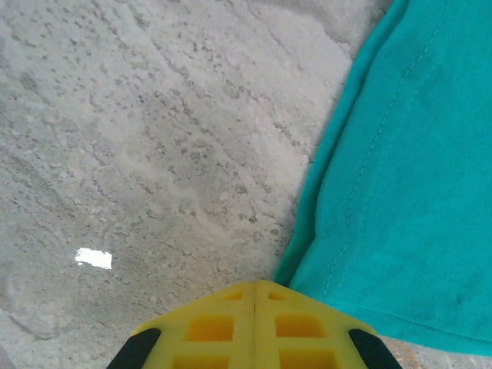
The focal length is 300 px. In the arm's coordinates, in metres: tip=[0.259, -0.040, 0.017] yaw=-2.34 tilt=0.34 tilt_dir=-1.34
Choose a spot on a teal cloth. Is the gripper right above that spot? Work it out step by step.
Teal cloth: pixel (390, 246)
Spot straight below the gripper: (251, 290)
Offset right in the image: about 0.048 m
Offset up in the image: about 0.012 m
Image right, in the arm's axes = (cos(yaw), sin(yaw)) = (cos(-2.34), sin(-2.34)) = (-0.696, -0.718)
Image up, in the arm's axes = (-sin(yaw), cos(yaw)) = (0.718, -0.696)
Move = offset right * image right + offset up * image up = 0.048 * (-0.696, -0.718) + 0.012 * (0.718, -0.696) = (-0.025, -0.043) m
New position = tip + move = (0.259, -0.040) + (-0.025, -0.043) = (0.234, -0.083) m
Length of the move = sqrt((-0.025)^2 + (-0.043)^2) = 0.050 m
Lined up (within 0.02 m)? 0.050 >= 0.02, so no
